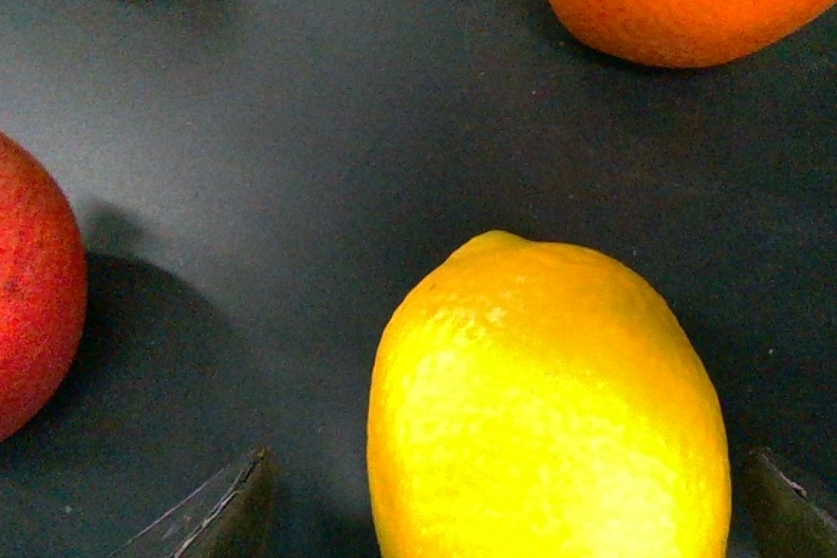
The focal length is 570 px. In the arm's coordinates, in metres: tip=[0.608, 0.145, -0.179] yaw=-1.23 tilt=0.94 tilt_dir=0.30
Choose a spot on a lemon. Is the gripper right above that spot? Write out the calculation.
Lemon: pixel (550, 456)
Where the gripper would land: (501, 467)
Error right in the picture ≈ 0.004 m
Error up in the picture ≈ -0.003 m
Picture right, in the arm's axes = (cos(yaw), sin(yaw)) = (cos(-1.23), sin(-1.23)) = (0.334, -0.942)
Picture up, in the arm's axes = (-sin(yaw), cos(yaw)) = (0.942, 0.334)
Move = error right * picture right + error up * picture up = 0.004 * (0.334, -0.942) + (-0.003) * (0.942, 0.334) = (-0.001, -0.005) m
Target = tip + move = (0.608, 0.145) + (-0.001, -0.005) = (0.607, 0.140) m
Distance to move = sqrt((-0.001)^2 + (-0.005)^2) = 0.005 m
Lined up (within 0.02 m)? 0.005 < 0.02, so yes
